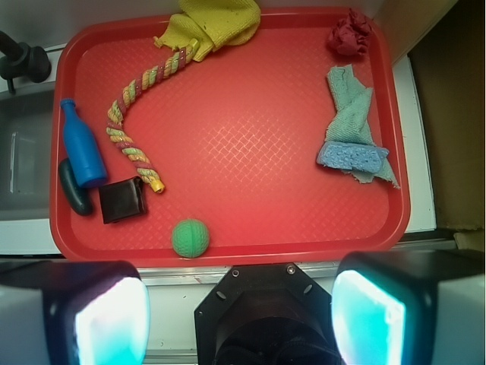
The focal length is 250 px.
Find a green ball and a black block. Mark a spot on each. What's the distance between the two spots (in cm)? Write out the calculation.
Green ball: at (190, 238), depth ≈ 27.3 cm
Black block: at (123, 201), depth ≈ 29.4 cm
Gap across the image ≈ 9.2 cm
Depth gap = 29.4 - 27.3 = 2.1 cm
Total distance = √(gap across the image² + depth gap²) = √(9.2² + 2.1²) = 9.4 cm
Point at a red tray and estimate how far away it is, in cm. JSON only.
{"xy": [250, 137], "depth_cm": 31.5}
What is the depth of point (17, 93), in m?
0.339
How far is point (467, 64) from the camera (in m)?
0.236
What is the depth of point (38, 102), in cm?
33.6
